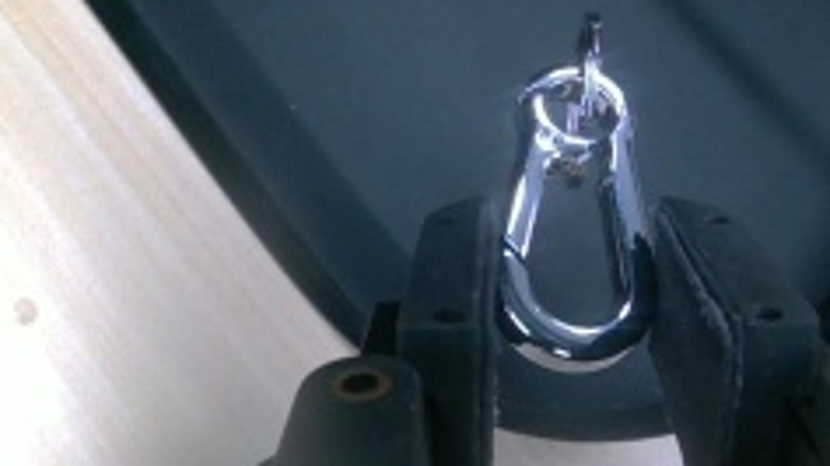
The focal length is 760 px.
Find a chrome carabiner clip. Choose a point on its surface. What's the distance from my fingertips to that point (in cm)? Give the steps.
Where the fingertips would meet: at (566, 261), depth ≈ 11.2 cm
Chrome carabiner clip: at (576, 152), depth ≈ 11.6 cm
Forward = object depth − fingertip depth = 11.6 − 11.2 = 0.4 cm
Right of the fingertips ≈ 0.2 cm
Down from the fingertips ≈ -1.6 cm
Distance = √(forward² + right² + down²) = √(0.4² + 0.2² + (-1.6)²) = 1.7 cm
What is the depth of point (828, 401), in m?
0.069
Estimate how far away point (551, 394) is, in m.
0.177
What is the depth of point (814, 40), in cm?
18.7
